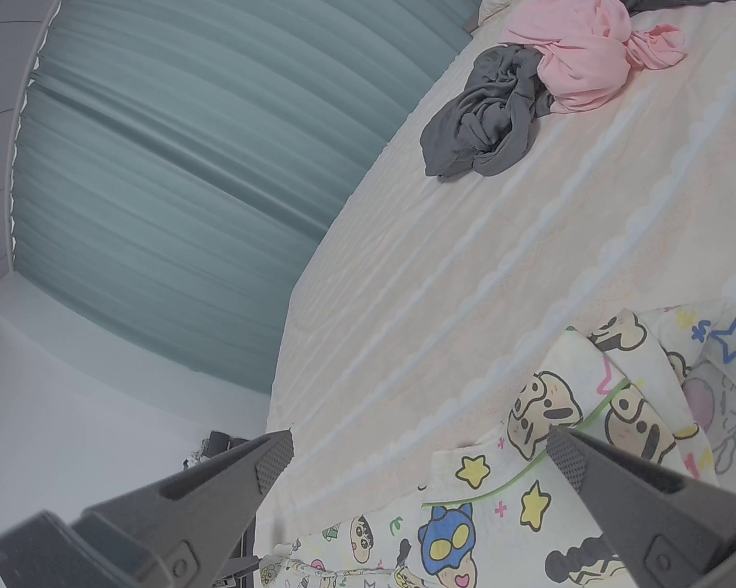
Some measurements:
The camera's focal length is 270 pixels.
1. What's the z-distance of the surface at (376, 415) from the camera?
0.292 m
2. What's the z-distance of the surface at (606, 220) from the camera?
0.141 m
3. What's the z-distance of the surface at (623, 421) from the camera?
0.075 m
